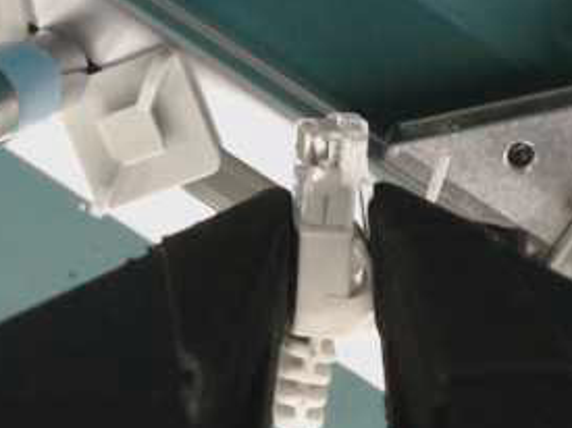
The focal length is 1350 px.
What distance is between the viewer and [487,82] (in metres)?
0.224

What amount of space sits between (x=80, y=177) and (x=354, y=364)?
0.172 feet

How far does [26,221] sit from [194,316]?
0.142 m

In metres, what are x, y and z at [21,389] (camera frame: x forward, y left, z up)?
(0.087, 0.017, -0.011)

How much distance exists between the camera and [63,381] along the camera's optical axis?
0.088 m

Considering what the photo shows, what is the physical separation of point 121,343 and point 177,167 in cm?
10.3

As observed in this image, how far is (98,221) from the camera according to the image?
23.7cm

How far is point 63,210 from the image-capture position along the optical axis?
9.34 inches

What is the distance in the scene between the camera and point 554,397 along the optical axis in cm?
8.6

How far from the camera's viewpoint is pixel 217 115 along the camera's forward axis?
199mm

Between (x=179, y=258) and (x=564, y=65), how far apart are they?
12.4cm

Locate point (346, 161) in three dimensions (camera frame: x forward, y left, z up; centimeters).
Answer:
(15.8, -0.7, 0.6)

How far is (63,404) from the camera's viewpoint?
84 millimetres

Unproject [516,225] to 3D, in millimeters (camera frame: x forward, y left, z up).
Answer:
(204, -35, -2)

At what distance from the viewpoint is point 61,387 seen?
0.285 ft

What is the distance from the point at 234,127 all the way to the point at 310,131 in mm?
42

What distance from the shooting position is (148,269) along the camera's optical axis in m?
0.111
